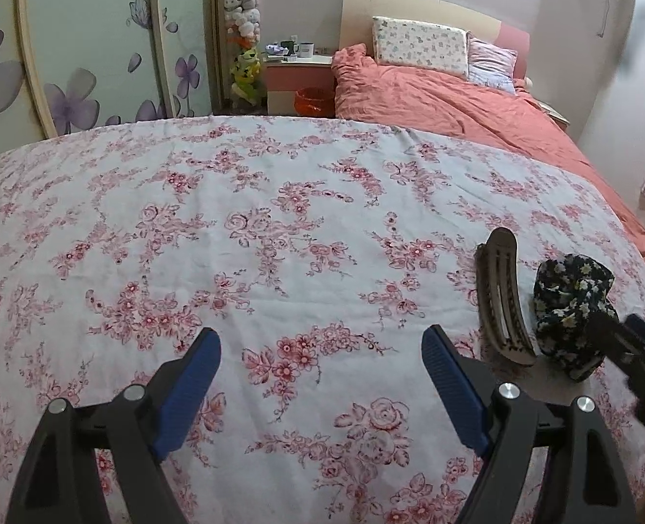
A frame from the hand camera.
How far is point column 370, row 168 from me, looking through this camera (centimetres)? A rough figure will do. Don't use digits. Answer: Twenty-six centimetres
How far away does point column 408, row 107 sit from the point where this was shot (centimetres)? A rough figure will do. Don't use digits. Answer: One hundred six centimetres
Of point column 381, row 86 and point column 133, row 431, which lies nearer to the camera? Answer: Point column 133, row 431
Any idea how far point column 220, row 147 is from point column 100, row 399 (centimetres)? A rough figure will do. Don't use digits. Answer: Twenty-five centimetres
